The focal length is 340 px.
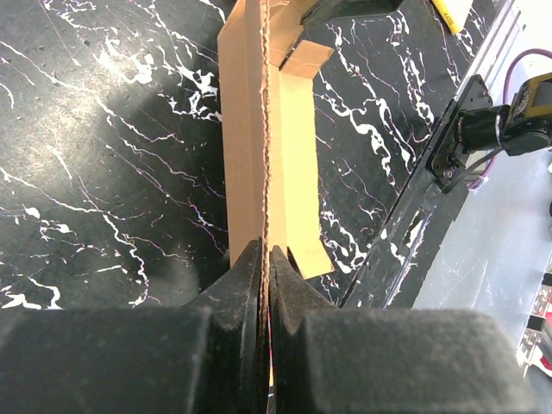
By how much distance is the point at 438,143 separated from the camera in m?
0.492

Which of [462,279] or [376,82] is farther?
[462,279]

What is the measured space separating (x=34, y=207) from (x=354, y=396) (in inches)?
10.63

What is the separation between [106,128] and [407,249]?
39.8 centimetres

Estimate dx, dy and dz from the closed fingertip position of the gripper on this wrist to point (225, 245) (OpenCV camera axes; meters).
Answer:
(-0.039, 0.015, 0.168)

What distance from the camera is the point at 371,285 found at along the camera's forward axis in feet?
1.421

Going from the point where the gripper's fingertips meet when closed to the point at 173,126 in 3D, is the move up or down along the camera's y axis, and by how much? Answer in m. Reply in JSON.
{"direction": "up", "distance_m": 0.089}

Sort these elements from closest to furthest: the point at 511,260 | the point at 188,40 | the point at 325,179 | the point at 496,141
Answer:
the point at 188,40
the point at 325,179
the point at 496,141
the point at 511,260

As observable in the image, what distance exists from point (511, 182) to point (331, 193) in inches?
18.21

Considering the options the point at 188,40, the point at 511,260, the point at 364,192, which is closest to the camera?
the point at 188,40

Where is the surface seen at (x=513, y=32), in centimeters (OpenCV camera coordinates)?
(44.1, -32.0, 60.5)

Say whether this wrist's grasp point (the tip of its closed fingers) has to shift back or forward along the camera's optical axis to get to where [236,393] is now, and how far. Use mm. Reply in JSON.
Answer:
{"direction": "back", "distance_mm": 87}

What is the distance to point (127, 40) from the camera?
0.861ft

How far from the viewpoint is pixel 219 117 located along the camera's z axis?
1.008 feet

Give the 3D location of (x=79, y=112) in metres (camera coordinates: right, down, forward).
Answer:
(-0.140, -0.071, 0.248)

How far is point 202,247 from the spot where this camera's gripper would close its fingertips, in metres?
0.167

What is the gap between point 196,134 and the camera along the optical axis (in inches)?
11.67

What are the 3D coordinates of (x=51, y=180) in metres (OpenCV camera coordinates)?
(-0.157, -0.020, 0.240)

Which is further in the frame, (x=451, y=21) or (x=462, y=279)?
(x=462, y=279)

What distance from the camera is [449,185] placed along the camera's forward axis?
0.506 meters

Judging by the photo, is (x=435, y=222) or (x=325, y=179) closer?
(x=325, y=179)

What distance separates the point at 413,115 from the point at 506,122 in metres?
0.123

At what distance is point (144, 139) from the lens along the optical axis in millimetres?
273

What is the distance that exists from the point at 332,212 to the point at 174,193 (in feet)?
0.601

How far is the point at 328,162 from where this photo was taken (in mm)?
381

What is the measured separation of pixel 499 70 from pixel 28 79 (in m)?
0.691

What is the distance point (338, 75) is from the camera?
1.257 feet
